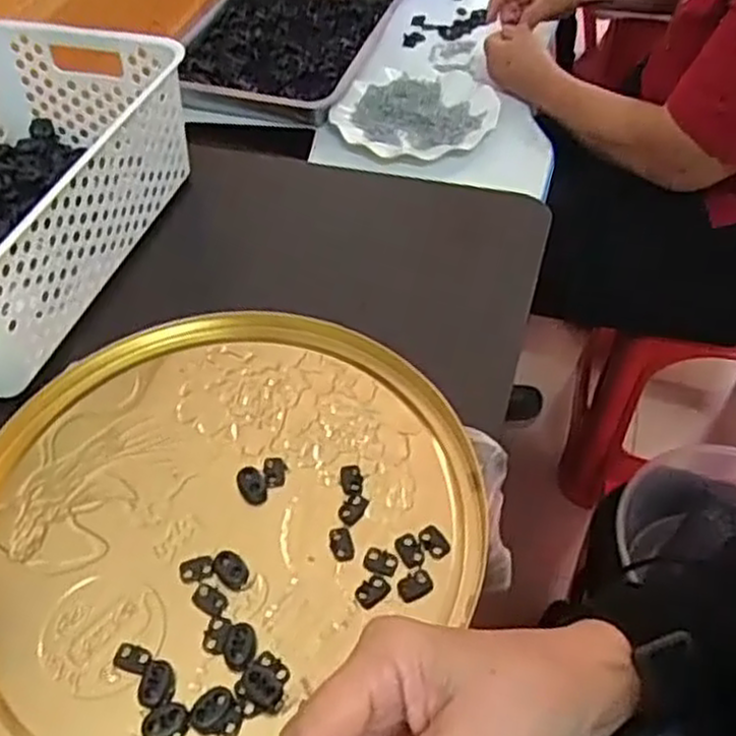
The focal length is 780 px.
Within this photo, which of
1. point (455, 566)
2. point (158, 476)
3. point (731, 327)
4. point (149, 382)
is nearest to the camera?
point (455, 566)

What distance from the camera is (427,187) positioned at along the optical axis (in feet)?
2.19

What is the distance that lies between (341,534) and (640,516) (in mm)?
539

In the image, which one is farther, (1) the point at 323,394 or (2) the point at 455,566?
(1) the point at 323,394

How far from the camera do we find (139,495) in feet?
1.52

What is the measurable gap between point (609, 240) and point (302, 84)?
16.43 inches

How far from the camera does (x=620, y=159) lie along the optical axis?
2.660 feet

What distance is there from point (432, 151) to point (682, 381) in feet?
2.73

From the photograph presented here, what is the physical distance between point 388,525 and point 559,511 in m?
0.88

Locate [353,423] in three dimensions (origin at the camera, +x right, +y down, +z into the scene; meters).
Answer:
(-0.009, 0.034, 0.491)

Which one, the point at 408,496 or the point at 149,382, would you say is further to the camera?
the point at 149,382

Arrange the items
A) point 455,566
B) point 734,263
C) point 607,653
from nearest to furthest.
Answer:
point 607,653
point 455,566
point 734,263

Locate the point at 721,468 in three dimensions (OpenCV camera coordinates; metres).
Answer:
(0.385, 0.108, 0.867)

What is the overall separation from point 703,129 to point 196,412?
0.55 m

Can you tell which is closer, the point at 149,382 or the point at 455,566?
the point at 455,566

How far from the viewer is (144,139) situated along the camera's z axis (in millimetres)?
592

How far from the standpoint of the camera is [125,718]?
0.39 metres

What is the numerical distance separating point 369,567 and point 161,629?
0.11 m

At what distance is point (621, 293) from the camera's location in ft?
2.99

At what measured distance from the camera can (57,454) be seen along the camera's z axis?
48.7 centimetres

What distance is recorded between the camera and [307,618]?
41.6 cm

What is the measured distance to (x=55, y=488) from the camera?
0.47 metres

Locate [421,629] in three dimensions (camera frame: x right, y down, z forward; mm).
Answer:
(20, 99, 305)
